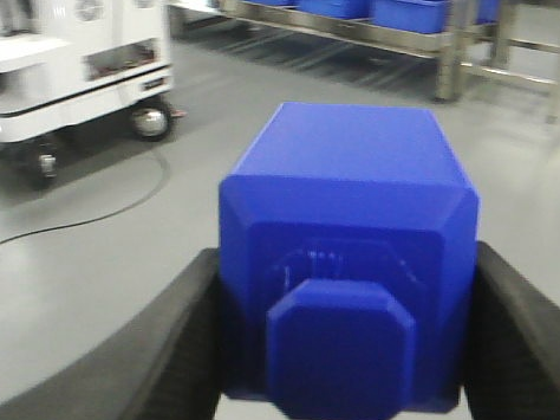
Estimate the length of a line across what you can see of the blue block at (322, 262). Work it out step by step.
Physical size ≈ 4.8 cm
Edges: (219, 258), (475, 270)
Size in pixels = √((475 − 219)² + (270 − 258)²) = 256 px
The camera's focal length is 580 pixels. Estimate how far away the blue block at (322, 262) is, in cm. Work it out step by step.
Depth = focal length × physical size ÷ size in pixels = 580 × 4.8 ÷ 256 = 10.9 cm
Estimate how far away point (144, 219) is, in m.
1.995
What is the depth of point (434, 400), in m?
0.110
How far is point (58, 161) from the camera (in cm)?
235.3
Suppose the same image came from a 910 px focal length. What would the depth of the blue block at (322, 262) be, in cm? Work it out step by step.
Depth = focal length × physical size ÷ size in pixels = 910 × 4.8 ÷ 256 = 17.1 cm
